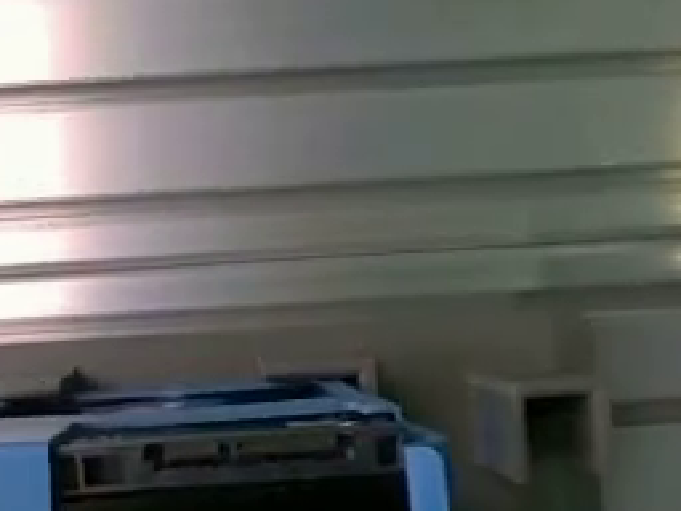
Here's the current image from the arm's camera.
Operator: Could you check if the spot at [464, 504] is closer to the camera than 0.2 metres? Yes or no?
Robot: No
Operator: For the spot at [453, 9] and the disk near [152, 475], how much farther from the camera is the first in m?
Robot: 0.170
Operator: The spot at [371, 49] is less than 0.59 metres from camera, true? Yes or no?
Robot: Yes
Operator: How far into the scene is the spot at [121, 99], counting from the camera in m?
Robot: 0.350
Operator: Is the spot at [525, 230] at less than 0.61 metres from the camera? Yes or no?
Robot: Yes
